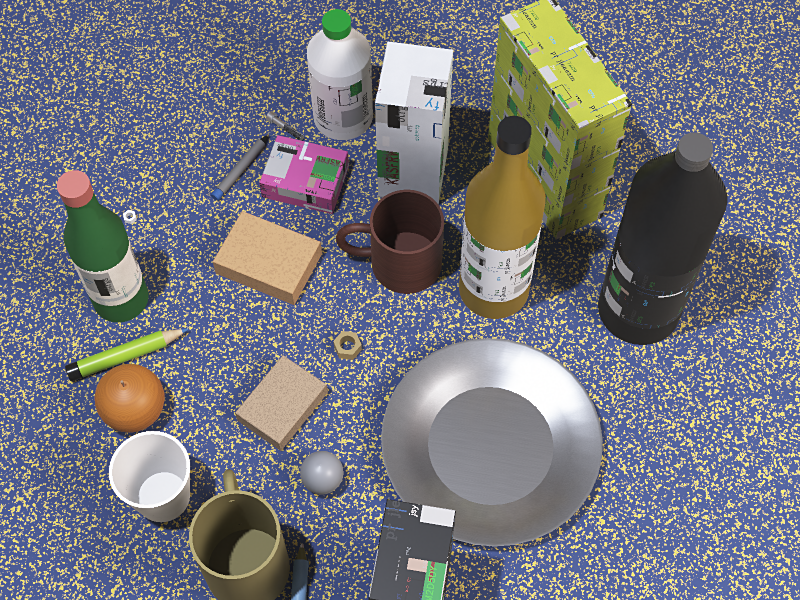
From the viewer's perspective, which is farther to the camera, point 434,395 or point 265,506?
point 434,395

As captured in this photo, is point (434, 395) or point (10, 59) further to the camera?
point (10, 59)

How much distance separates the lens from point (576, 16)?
5.278 ft

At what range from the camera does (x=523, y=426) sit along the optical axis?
1.37 metres

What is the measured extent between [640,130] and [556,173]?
20.2 cm

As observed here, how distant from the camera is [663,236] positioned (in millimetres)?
1213

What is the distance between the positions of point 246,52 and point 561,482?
637 millimetres

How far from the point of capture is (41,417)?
137.9cm

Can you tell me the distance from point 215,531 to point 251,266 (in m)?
0.29

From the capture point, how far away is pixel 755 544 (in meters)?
1.32

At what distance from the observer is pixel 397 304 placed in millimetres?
1436

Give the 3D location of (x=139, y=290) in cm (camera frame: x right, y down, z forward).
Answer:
(-27.2, -1.0, 140.2)

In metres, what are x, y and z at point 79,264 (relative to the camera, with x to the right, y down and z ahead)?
(-0.315, -0.035, 1.318)

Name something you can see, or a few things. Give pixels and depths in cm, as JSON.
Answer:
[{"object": "bottle", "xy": [340, 78], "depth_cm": 142.5}, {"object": "box", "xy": [267, 257], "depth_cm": 142.9}]

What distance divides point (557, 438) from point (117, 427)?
44.2 centimetres

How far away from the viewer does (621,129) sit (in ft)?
4.34

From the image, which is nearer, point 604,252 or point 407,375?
point 407,375

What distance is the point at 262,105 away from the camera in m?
1.55
